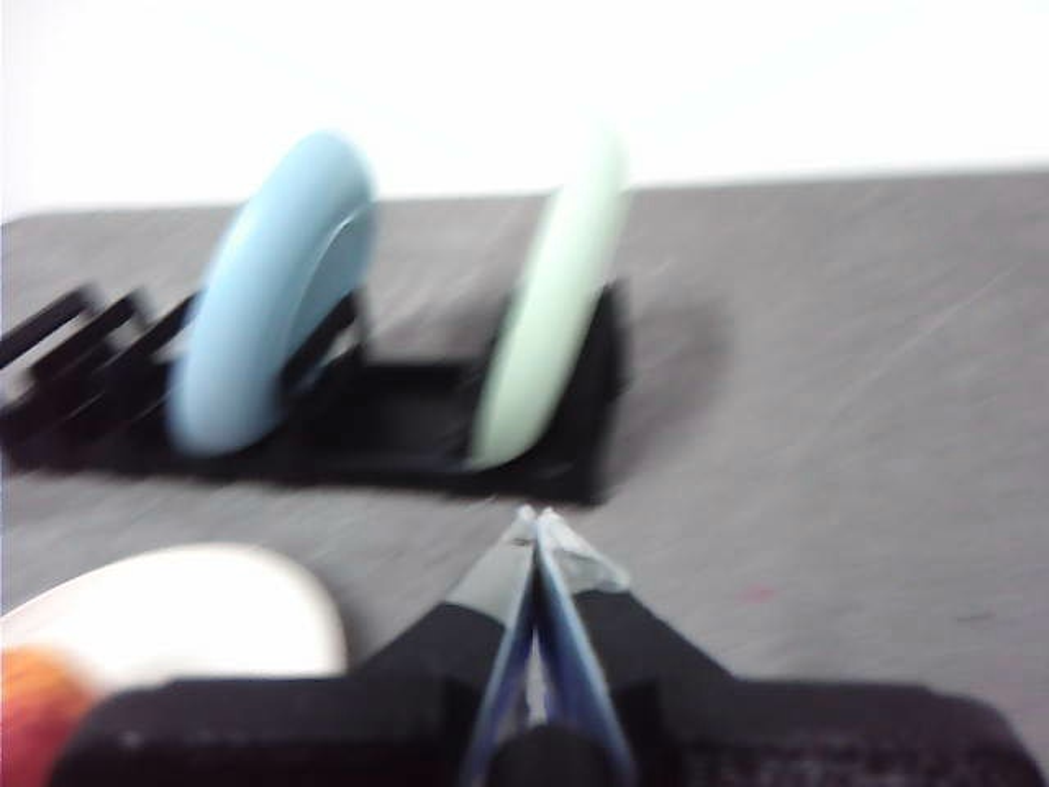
**Could you tell me how long the pale sage green round plate at x=549, y=302 is in the real world, in millimeters? Roughly is fine.**
171 mm.

**How far does the dark grey matte table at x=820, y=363 lie from the point of view of this shot, in millimeters? Roughly is fine.**
482 mm.

**When you look at this photo, can you tell me which of the two, the long low black plastic rack or the light blue round plate at x=264, y=295, is positioned farther away from the camera that took it?**
The long low black plastic rack.

**How long would a straight line from the apple at x=36, y=710 to the cream shallow plate at x=182, y=612 be, in millimeters? Roughly is fine.**
105 mm.

